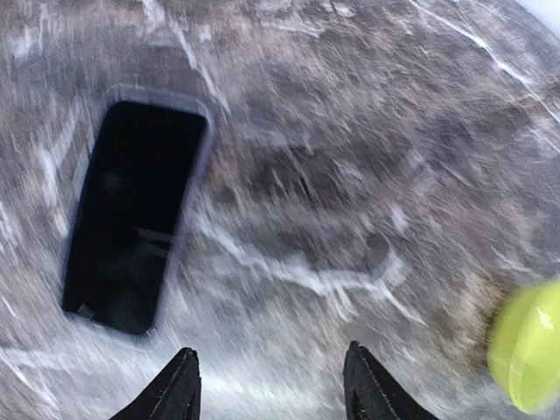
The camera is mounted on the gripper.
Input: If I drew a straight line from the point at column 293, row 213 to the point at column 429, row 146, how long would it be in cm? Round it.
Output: approx. 11 centimeters
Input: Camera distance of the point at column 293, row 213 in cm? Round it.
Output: approx. 18 centimeters
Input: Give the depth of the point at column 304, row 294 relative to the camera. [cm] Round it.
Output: approx. 18 centimeters
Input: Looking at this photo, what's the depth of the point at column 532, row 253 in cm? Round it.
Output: approx. 20 centimeters
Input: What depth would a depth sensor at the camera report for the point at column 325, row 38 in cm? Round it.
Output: approx. 19 centimeters
